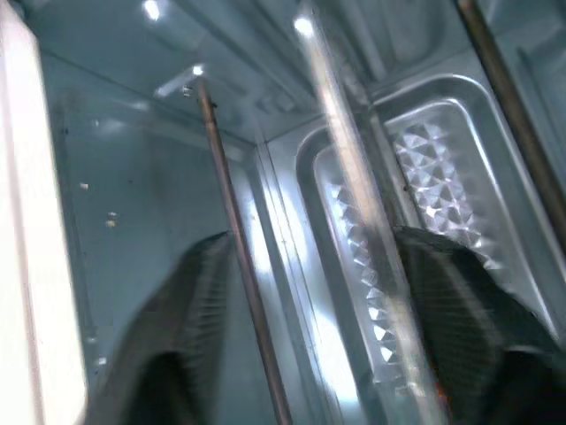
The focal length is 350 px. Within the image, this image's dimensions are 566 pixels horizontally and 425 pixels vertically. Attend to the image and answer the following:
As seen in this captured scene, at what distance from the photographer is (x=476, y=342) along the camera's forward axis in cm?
6.3

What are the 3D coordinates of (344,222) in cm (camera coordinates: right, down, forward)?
(7.3, 1.1, 38.6)

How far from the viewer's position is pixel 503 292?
68 millimetres

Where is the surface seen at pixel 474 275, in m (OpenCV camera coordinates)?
(0.040, 0.013, 0.071)

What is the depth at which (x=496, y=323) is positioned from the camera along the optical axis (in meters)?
0.061

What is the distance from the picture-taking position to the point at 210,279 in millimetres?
76

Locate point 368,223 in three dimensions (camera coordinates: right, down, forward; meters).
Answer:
(0.025, 0.003, 0.097)

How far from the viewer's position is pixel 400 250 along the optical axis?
85 mm

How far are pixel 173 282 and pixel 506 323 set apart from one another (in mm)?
63

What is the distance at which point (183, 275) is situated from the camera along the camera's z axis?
0.074m

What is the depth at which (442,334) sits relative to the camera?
0.075 m

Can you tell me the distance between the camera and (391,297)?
0.283 ft

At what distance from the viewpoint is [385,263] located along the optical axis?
0.290ft
